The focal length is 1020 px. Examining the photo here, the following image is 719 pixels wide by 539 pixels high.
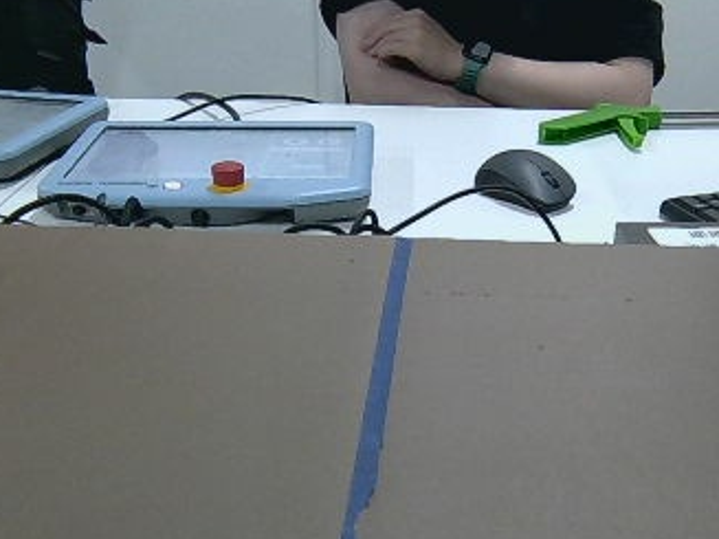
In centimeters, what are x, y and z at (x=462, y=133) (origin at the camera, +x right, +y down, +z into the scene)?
(11.9, -15.5, 118.1)

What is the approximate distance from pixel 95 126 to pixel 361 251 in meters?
0.571

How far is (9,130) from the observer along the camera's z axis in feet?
3.515

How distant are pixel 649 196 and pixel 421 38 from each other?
505mm

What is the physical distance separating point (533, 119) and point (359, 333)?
31.03 inches

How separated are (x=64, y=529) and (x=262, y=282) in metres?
0.220

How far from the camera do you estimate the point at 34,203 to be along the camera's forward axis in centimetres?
91.0

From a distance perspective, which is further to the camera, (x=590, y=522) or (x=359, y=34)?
(x=359, y=34)

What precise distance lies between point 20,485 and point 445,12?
1.159 m

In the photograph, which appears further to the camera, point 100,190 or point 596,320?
point 100,190

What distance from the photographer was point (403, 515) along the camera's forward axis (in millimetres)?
373

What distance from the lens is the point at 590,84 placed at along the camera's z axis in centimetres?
135.9

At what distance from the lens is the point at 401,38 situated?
139.6 centimetres

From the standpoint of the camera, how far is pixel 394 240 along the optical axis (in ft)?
2.025

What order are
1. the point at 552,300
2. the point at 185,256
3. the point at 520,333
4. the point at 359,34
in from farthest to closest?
the point at 359,34 > the point at 185,256 > the point at 552,300 > the point at 520,333

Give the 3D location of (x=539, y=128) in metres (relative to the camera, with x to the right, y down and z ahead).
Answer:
(0.203, -0.157, 1.153)

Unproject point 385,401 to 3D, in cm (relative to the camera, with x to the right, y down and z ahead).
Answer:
(1.2, 5.8, 44.8)

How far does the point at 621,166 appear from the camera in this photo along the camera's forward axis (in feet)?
3.523

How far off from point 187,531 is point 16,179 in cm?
74.0

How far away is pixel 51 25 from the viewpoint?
1.538 m

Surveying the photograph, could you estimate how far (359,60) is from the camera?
1.443 metres

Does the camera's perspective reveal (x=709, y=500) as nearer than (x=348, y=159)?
Yes

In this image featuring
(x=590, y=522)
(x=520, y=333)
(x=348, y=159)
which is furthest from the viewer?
(x=348, y=159)
